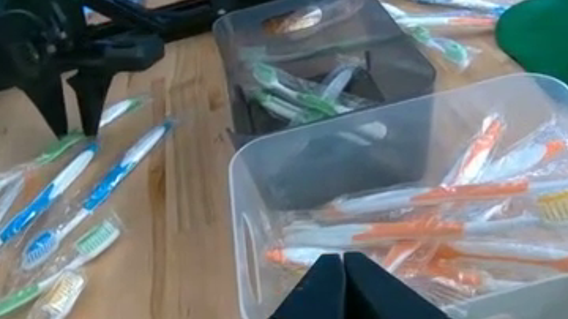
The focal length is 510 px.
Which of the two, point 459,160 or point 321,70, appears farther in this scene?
point 321,70

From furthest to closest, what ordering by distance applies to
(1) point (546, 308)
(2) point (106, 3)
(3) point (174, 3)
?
(3) point (174, 3)
(2) point (106, 3)
(1) point (546, 308)

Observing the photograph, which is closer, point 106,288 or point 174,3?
point 106,288

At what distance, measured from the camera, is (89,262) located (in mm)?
371

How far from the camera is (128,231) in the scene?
390 mm

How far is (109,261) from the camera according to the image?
0.369 meters

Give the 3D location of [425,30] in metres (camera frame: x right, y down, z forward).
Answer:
(0.142, -0.129, 0.513)

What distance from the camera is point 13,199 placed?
44.4 cm

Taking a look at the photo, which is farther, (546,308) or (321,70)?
(321,70)

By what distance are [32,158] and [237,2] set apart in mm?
299

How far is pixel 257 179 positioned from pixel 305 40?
0.231 meters

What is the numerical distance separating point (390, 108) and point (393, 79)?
0.142 m

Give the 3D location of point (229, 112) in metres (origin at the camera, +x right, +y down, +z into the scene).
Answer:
(-0.051, -0.044, 0.489)

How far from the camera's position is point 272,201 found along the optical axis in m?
0.328

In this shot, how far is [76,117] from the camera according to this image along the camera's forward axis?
0.536m

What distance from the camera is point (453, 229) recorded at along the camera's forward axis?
25.2cm

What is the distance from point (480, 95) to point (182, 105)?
30.6cm

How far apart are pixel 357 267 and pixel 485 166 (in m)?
0.225

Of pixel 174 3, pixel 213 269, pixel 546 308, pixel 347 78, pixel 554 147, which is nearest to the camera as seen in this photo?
pixel 546 308

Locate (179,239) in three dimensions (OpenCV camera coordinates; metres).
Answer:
(-0.076, 0.058, 0.372)

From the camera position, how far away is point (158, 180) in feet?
1.416

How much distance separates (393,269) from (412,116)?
103mm

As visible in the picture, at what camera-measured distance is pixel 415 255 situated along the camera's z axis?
0.848 ft
